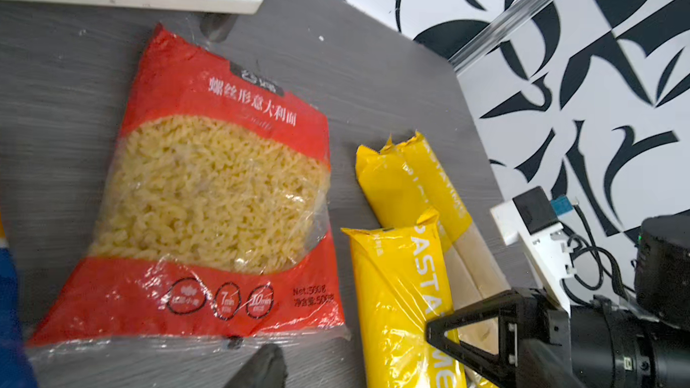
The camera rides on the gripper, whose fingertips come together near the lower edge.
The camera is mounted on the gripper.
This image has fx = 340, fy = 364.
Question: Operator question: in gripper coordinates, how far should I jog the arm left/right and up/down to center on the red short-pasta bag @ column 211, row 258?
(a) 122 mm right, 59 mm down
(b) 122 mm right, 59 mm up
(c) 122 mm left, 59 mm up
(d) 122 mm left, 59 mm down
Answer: (d)

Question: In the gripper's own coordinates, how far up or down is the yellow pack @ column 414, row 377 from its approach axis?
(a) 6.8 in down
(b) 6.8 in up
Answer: (a)

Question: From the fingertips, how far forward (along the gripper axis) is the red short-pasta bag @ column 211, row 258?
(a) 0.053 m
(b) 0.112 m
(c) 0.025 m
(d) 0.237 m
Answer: (b)

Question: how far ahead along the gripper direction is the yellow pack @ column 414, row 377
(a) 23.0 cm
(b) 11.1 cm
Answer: (b)

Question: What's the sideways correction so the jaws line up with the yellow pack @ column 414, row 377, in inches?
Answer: 0.6 in right.

